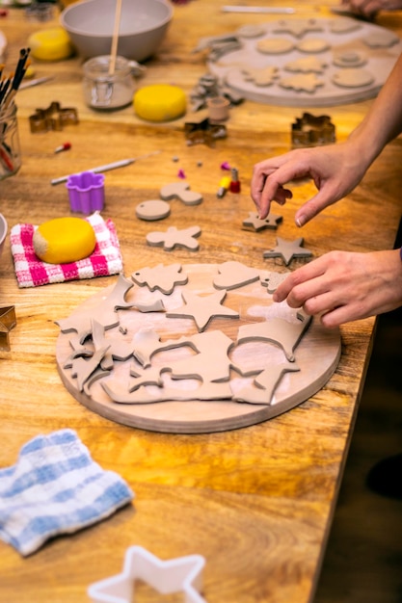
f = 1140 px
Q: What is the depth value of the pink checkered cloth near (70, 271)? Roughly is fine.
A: 1.5 m
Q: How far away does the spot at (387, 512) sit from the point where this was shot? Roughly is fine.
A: 1.7 m
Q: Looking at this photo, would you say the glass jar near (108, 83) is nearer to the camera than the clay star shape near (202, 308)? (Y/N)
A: N
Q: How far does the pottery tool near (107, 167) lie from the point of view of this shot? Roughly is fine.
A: 1.7 m
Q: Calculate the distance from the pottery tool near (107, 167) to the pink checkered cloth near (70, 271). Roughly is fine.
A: 0.3 m
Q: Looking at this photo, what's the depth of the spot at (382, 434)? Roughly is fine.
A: 1.9 m
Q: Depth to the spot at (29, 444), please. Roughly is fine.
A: 1.2 m
